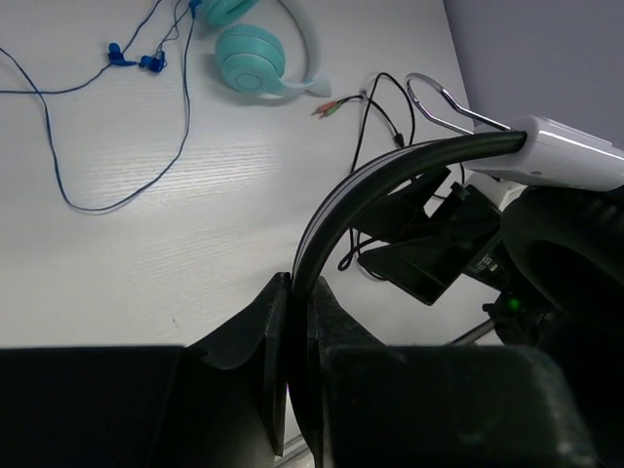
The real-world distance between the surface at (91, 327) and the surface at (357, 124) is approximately 46.8 centimetres.
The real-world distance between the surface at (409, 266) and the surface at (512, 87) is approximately 59.2 centimetres.
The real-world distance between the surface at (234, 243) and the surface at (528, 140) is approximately 40.7 centimetres.
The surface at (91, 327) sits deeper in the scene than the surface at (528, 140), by 27.6 centimetres.
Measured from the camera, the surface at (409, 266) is 32.8 centimetres away.
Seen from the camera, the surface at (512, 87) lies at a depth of 72.8 centimetres.
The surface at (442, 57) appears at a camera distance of 76.3 centimetres.
